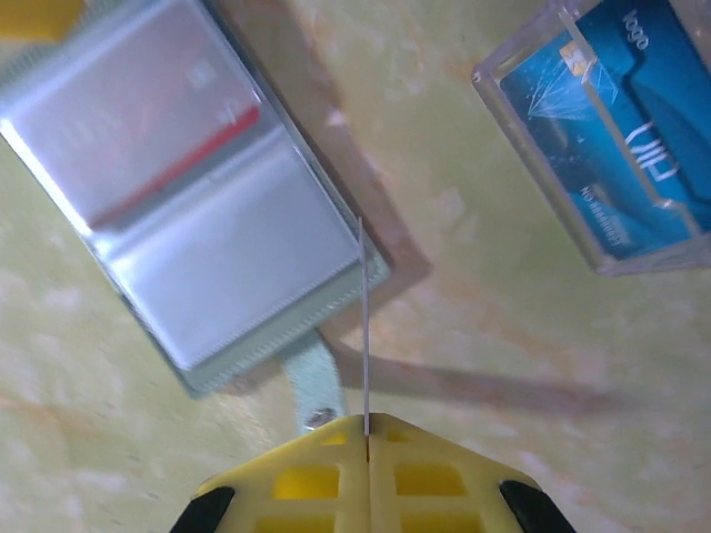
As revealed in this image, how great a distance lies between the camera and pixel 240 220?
0.179m

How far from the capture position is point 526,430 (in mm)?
198

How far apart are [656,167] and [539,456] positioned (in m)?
0.134

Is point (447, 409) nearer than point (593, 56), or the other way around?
point (593, 56)

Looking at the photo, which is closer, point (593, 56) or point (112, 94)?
point (593, 56)

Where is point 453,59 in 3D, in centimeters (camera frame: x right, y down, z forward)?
(4.0, -8.7, 17.9)

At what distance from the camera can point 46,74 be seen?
0.567 ft

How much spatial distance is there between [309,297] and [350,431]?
10.5 cm

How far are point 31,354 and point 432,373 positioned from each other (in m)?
0.182

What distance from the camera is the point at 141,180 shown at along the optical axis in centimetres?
17.6

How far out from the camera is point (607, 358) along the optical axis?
0.194 metres

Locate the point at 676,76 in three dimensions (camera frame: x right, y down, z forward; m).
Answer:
(0.101, -0.061, 0.136)

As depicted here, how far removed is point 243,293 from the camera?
182mm

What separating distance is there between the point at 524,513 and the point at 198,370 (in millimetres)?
160

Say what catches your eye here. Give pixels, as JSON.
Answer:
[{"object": "clear case", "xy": [606, 144]}]

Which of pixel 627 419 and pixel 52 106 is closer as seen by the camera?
pixel 52 106

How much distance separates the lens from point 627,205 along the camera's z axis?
16.4cm

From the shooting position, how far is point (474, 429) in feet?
0.649
